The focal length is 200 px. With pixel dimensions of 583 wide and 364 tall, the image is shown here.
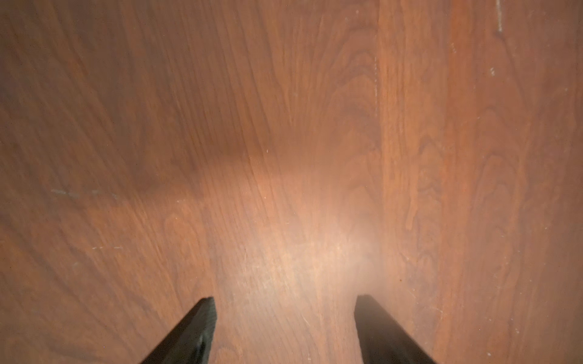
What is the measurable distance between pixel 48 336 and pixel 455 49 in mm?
352

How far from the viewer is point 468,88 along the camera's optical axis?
16.7 cm

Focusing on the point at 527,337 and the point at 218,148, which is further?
the point at 527,337

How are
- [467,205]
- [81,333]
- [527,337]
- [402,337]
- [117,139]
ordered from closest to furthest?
[402,337] → [117,139] → [81,333] → [467,205] → [527,337]

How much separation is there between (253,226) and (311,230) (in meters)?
0.05

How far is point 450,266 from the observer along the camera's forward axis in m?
0.21

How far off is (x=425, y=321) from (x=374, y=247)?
0.390ft

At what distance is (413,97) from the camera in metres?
0.16

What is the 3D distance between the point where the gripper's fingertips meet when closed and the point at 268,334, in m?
0.11

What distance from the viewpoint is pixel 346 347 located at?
0.666 feet

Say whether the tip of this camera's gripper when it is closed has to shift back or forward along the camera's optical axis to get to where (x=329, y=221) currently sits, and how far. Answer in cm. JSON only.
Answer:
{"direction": "forward", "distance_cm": 7.1}

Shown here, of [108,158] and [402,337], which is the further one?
[108,158]

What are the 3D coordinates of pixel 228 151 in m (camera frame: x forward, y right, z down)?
(0.136, -0.041, -0.020)

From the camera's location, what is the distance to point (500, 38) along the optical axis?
0.536ft

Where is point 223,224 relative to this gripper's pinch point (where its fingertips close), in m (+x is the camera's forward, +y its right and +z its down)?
(0.052, -0.047, -0.022)

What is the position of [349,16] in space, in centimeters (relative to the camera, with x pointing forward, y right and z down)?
(13.5, 4.0, -10.4)

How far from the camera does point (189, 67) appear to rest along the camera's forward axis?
0.399 ft

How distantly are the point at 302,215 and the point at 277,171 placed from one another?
39 millimetres

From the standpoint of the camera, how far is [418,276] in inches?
8.00

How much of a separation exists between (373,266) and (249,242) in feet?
0.38

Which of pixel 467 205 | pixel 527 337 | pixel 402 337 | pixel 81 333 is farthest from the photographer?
pixel 527 337

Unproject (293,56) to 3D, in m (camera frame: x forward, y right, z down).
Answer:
(0.133, 0.003, -0.077)

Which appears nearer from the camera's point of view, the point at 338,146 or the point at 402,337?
the point at 402,337

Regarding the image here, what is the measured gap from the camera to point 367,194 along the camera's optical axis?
0.17m

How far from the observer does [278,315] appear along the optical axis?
0.577 feet

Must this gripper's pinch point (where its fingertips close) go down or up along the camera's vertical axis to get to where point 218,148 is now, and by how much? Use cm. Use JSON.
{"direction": "up", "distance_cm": 7.2}

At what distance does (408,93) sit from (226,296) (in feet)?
0.67
